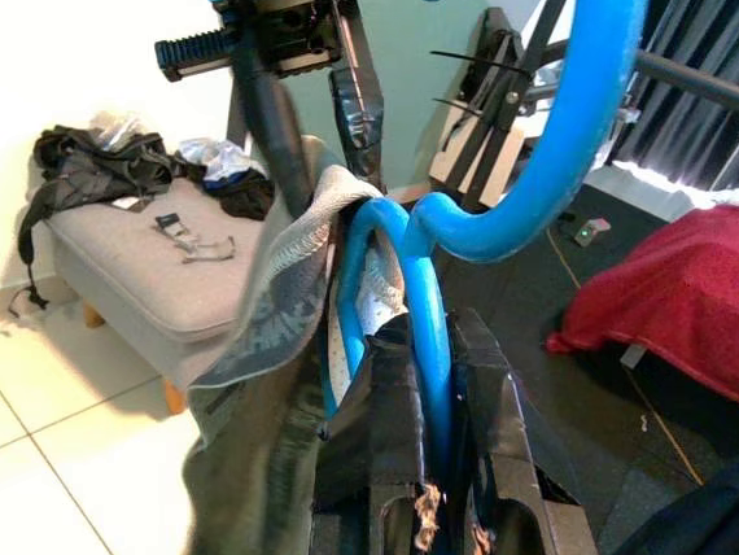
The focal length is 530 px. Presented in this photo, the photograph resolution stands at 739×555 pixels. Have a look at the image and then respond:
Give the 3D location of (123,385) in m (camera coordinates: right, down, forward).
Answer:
(-0.485, 0.213, 1.036)

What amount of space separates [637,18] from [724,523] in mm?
441

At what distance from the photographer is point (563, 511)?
62 mm

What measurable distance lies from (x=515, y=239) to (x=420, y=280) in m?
0.021

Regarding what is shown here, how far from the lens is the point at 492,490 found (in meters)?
0.064

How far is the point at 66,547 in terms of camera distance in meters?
0.798

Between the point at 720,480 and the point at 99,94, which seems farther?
the point at 99,94

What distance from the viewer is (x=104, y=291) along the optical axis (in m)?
0.967

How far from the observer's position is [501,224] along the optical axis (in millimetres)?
68

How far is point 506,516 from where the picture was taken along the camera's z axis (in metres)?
0.063

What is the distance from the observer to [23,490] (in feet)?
2.759

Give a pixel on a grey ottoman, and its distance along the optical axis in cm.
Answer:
(154, 276), 87.2 cm

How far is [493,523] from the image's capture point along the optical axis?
64 mm

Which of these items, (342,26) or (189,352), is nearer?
(342,26)

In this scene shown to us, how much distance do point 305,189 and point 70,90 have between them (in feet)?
3.446

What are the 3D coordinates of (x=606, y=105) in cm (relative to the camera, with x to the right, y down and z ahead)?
(2.8, -2.0, 6.1)

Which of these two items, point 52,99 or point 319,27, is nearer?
point 319,27

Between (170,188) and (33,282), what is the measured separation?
34.1cm
